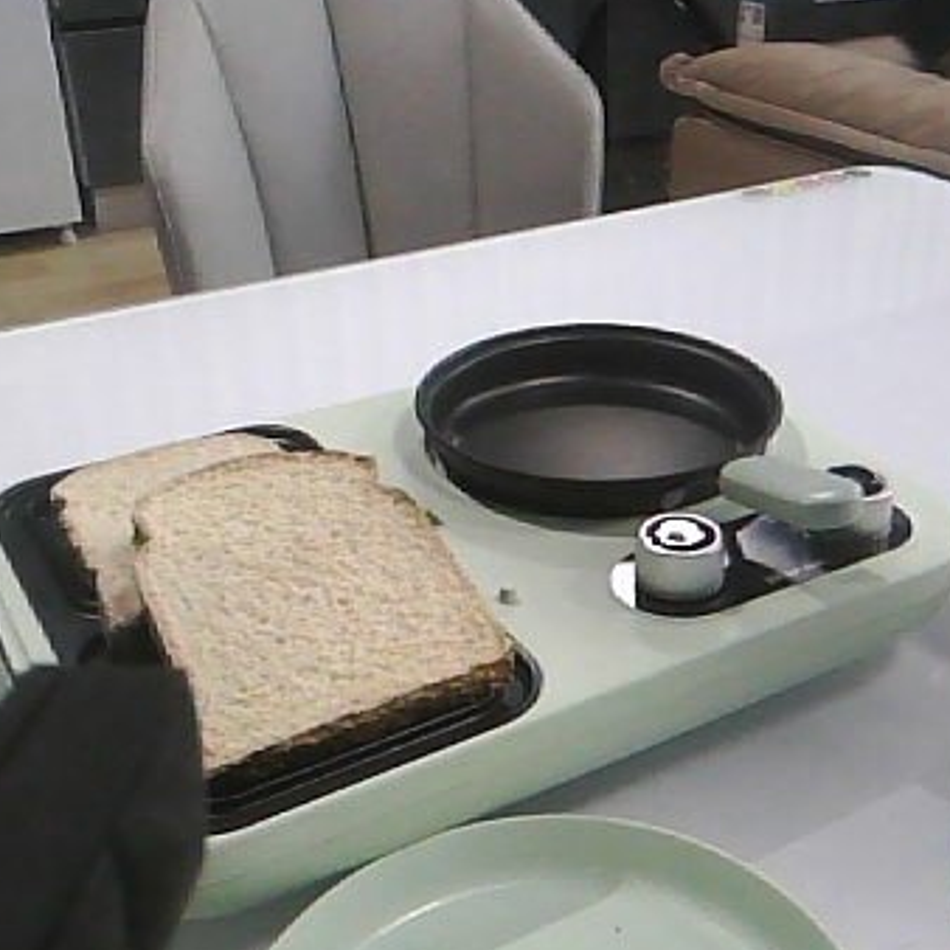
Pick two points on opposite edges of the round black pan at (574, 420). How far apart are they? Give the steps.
Actual size ~ 15.8 cm
Edge pixels: (420, 420), (779, 420)
Size in the image = 779 - 420 = 359 px
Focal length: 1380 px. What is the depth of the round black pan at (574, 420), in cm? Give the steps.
Distance from the camera = focal length * actual size / size in the image = 1380 * 15.8 / 359 = 60.7 cm
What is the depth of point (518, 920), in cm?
43.9
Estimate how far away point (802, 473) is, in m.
0.518
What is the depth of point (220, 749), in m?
0.417
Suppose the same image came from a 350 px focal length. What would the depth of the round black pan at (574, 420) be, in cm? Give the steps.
Distance from the camera = focal length * actual size / size in the image = 350 * 15.8 / 359 = 15.4 cm
